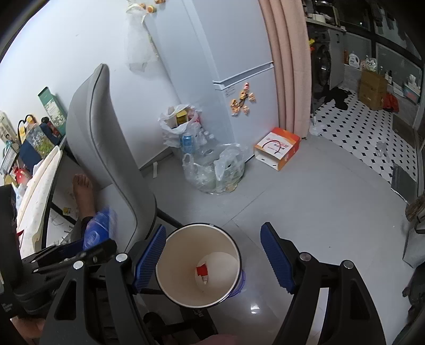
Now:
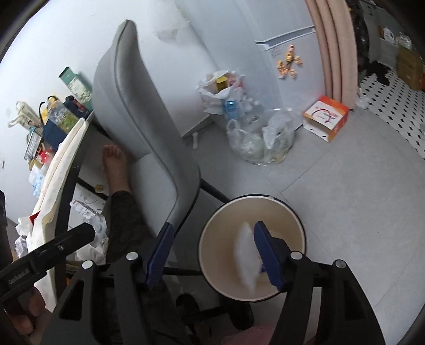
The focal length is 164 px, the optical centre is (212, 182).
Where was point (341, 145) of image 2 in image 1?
[291, 172]
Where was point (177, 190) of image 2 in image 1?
[136, 218]
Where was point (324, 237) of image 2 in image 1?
hidden
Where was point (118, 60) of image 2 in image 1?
[92, 107]
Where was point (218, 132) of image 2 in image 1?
[176, 162]
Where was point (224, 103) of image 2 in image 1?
[181, 137]
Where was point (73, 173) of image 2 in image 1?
[49, 199]
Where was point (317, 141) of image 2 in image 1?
[267, 170]
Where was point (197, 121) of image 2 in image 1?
[158, 151]
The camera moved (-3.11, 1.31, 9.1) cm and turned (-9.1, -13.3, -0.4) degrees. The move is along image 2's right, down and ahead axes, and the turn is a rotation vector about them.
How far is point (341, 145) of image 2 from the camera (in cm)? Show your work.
In image 1: (291, 172)
Lens distortion: too large to triangulate
Estimated depth ≈ 68.9 cm
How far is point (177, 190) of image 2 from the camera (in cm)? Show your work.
In image 1: (136, 218)
Lens distortion: too large to triangulate
Estimated depth ≈ 43.2 cm
